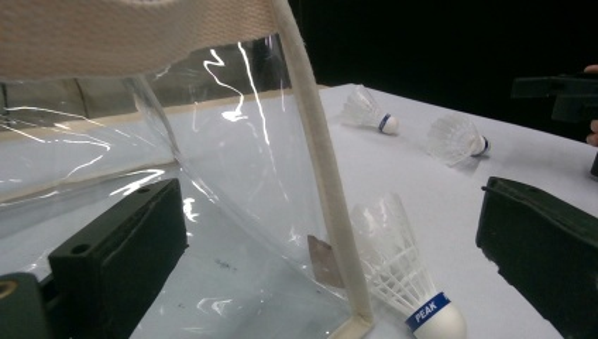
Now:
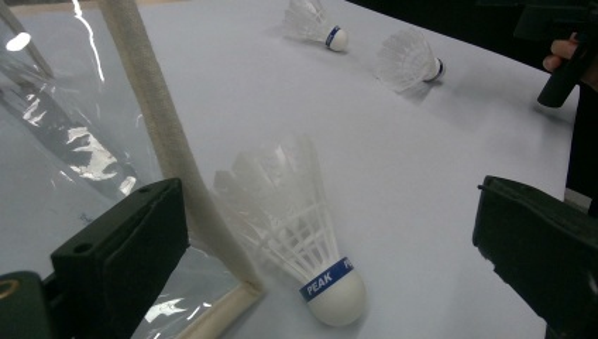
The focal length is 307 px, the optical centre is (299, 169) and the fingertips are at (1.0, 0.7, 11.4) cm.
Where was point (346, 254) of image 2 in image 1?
[441, 290]
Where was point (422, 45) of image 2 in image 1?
[466, 126]
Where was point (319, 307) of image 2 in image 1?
[425, 335]
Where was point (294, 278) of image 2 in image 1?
[397, 313]
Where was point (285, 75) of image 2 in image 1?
[349, 154]
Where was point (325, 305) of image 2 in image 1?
[430, 333]
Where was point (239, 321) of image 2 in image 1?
out of view
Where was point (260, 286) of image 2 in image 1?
[370, 317]
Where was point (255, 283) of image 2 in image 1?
[367, 315]
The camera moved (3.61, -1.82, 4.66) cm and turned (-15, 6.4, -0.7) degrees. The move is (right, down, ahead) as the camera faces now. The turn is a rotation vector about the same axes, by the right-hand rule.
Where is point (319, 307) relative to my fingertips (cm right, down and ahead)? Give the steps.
Same point in image 1: (425, 335)
Lens distortion: small
Without the rotation = (425, 335) rotated by (15, -6.4, 0.7) degrees = (375, 239)
Shift in y = 239 - 307 = -68 px
Pixels from centre = 239 - 169 = 70 px
Depth = (focal length * move down - pixels from centre * move ahead) / shift = (307 * (-1.82) - 70 * 4.66) / (-68) = (-558.74 - 326.2) / (-68) = -884.94 / (-68) = 13.0 cm
Right of the camera = (x - centre x) * depth / focal length = (319 - 299) * 13.0 / 307 = 0.8 cm
Down from the camera = (y - centre y) * depth / focal length = (307 - 169) * 13.0 / 307 = 5.8 cm
Offset = (right, down, depth) - fingertips = (0.8, 5.8, 13.0) - (1.0, 0.7, 11.4) = (-0.2, 5.1, 1.6) cm
Between the fingers? no
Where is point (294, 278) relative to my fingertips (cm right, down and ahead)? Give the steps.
Same point in image 1: (397, 313)
Lens distortion: small
Without the rotation = (397, 313) rotated by (15, -6.4, 0.7) degrees = (353, 222)
Shift in x = 353 - 294 = 59 px
Pixels from centre = 353 - 299 = 54 px
Depth = (focal length * move right - pixels from centre * move ahead) / shift = (307 * 3.61 - 54 * 4.66) / 59 = (1108.27 - 251.64) / 59 = 856.63 / 59 = 14.5 cm
Right of the camera = (x - centre x) * depth / focal length = (294 - 299) * 14.5 / 307 = -0.2 cm
Down from the camera = (y - centre y) * depth / focal length = (278 - 169) * 14.5 / 307 = 5.1 cm
Offset = (right, down, depth) - fingertips = (-0.2, 5.1, 14.5) - (1.0, 0.7, 11.4) = (-1.2, 4.4, 3.1) cm
Between the fingers? no
